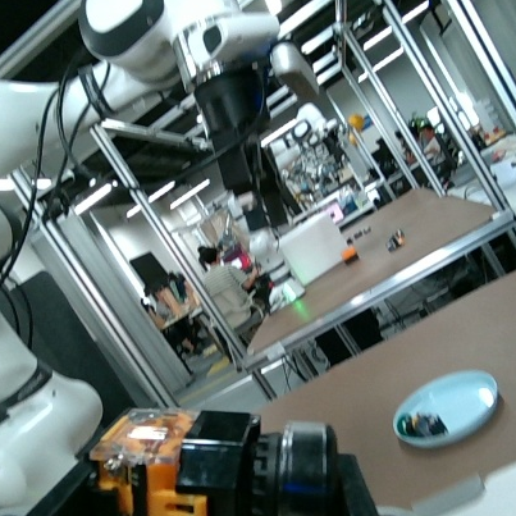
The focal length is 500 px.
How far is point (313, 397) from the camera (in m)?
1.281
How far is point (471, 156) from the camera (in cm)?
180.1
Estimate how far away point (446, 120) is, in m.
1.778
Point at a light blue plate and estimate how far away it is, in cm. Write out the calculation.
Position in the image: (459, 401)
Endpoints: (397, 434), (496, 385)
Span in pixels = sqrt((496 - 397)^2 + (434 - 385)^2) = 110 px
Physical span ≈ 17.8 cm
Depth = focal length * physical span / span in pixels = 500 * 17.8 / 110 = 80.9 cm
